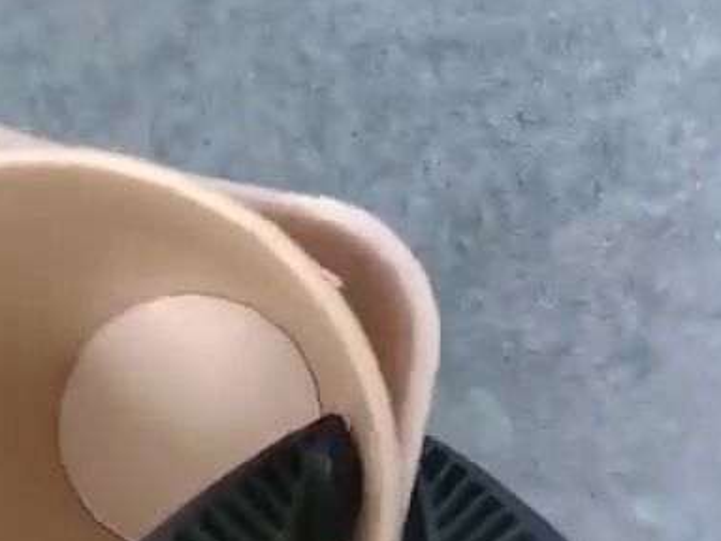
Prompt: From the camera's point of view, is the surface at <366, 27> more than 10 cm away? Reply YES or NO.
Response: YES

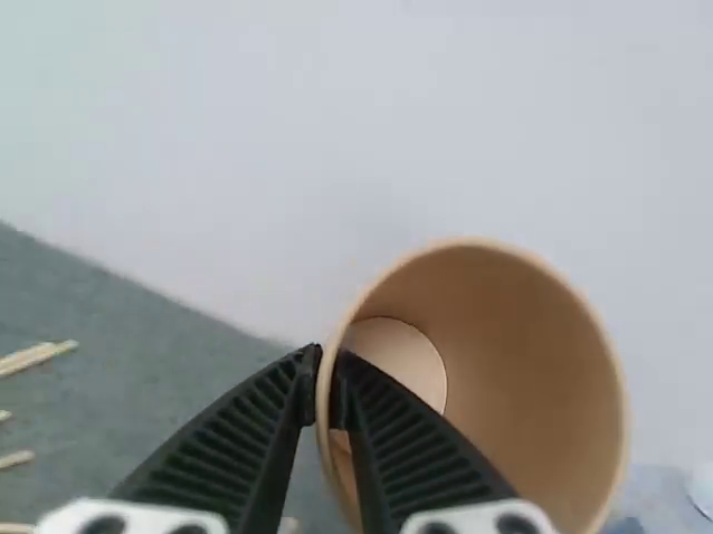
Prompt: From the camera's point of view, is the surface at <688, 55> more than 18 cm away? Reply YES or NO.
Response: YES

